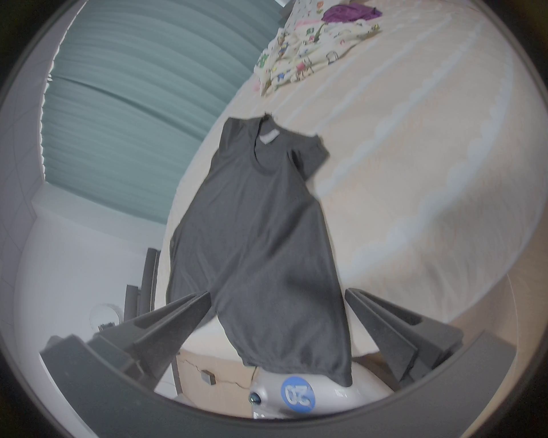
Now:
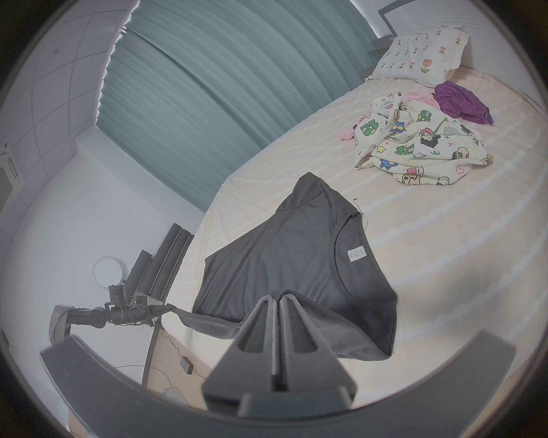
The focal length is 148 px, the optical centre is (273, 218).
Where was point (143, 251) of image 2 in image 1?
[128, 286]
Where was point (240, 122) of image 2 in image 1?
[176, 123]
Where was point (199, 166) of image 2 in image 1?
[151, 181]
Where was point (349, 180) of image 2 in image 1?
[261, 107]
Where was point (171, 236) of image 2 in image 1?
[150, 261]
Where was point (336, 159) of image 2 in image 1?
[252, 103]
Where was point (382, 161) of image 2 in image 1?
[278, 76]
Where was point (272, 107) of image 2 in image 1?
[201, 99]
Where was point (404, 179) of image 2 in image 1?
[298, 75]
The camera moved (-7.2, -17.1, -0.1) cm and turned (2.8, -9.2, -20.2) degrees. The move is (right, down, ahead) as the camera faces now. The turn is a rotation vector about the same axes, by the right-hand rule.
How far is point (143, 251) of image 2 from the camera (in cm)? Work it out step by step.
Match in image 1: (128, 286)
Lens distortion: too large to triangulate
Depth ≈ 167.0 cm
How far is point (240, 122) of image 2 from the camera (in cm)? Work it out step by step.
Match in image 1: (176, 123)
Lens distortion: too large to triangulate
Depth ≈ 139.6 cm
